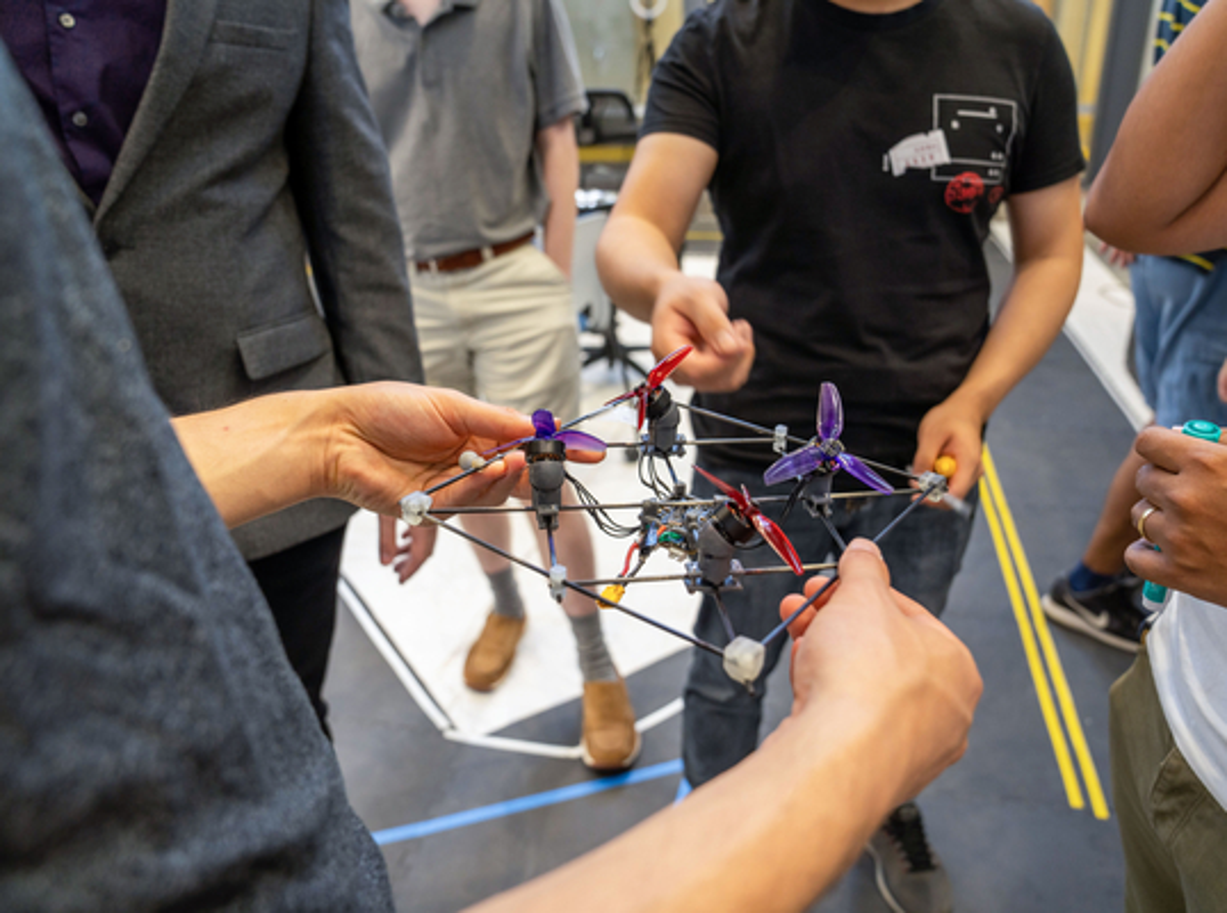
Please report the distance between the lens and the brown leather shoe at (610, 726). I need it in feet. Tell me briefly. Roughly 5.4 feet from the viewpoint.
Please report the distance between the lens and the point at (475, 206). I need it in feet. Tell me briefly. Roughly 5.3 feet from the viewpoint.
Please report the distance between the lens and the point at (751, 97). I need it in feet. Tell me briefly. Roughly 3.8 feet from the viewpoint.
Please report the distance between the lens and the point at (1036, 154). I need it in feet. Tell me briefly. Roughly 3.8 feet from the viewpoint.
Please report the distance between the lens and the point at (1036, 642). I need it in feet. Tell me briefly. Roughly 6.2 feet from the viewpoint.
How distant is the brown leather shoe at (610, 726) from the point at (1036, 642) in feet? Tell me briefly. Close to 2.9 feet.
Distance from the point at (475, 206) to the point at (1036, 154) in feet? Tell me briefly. 2.9 feet
